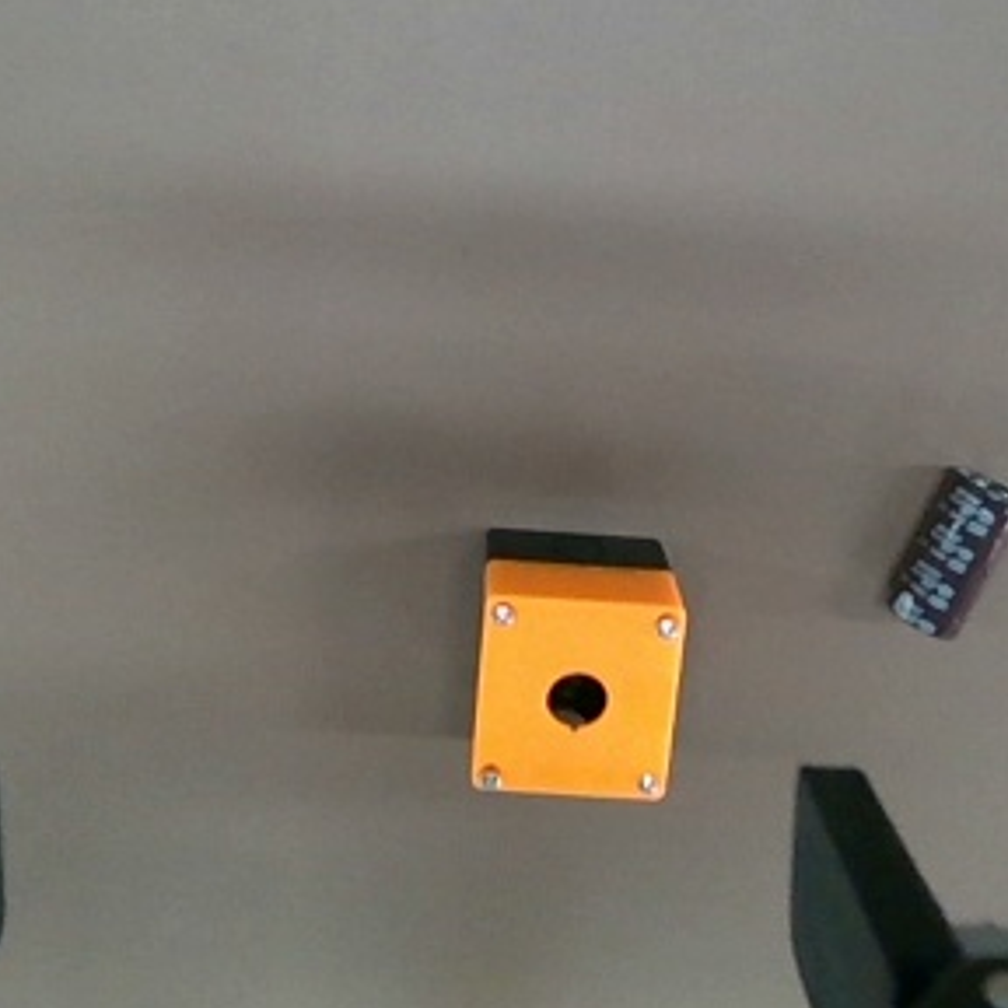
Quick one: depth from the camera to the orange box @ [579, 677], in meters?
approximately 0.502m

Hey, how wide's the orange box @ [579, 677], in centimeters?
approximately 7.2cm

